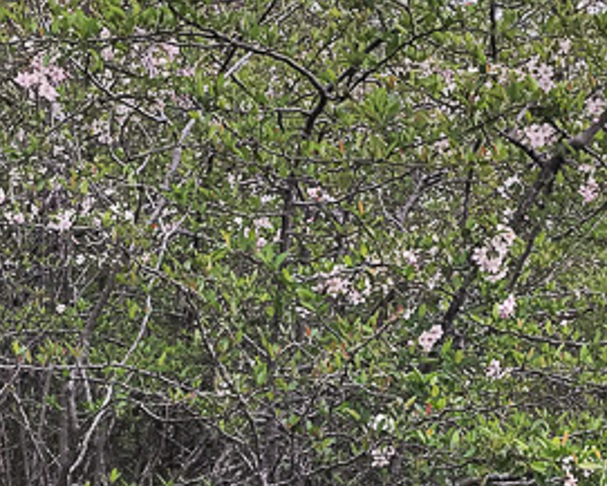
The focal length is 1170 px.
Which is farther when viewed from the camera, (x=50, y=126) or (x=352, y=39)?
(x=50, y=126)

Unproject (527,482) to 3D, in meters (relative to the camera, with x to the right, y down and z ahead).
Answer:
(0.59, 0.63, 3.13)

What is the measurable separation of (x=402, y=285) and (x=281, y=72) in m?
1.06

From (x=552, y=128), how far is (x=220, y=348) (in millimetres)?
1095

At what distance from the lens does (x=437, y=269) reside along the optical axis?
3270 millimetres

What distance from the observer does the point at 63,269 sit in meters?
4.31

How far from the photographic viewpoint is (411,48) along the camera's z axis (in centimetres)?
304

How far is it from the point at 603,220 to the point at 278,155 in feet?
4.46

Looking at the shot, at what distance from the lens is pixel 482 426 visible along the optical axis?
2828mm

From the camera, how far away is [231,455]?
402cm

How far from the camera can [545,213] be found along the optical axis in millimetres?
3436

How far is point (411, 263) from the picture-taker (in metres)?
3.18

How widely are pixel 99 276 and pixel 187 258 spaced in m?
1.18

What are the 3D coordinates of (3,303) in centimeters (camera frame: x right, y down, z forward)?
(-116, 23, 468)

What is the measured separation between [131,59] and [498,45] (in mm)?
1208

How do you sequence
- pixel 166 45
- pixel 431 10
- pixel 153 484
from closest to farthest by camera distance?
pixel 431 10
pixel 166 45
pixel 153 484

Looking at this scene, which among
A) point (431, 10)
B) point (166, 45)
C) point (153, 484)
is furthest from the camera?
point (153, 484)

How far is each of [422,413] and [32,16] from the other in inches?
61.1

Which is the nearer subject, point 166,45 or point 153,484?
point 166,45

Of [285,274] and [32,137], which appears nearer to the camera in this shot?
[285,274]

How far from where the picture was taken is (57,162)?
3861mm

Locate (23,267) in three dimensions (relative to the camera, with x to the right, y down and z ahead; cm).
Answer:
(-109, 9, 467)

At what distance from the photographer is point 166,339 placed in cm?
413
